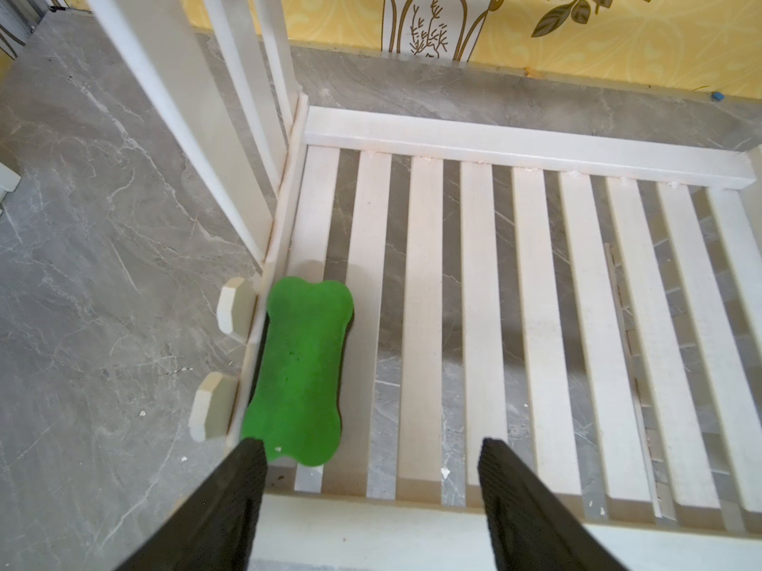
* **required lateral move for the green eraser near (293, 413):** Left
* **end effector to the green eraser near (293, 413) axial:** 1.1 in
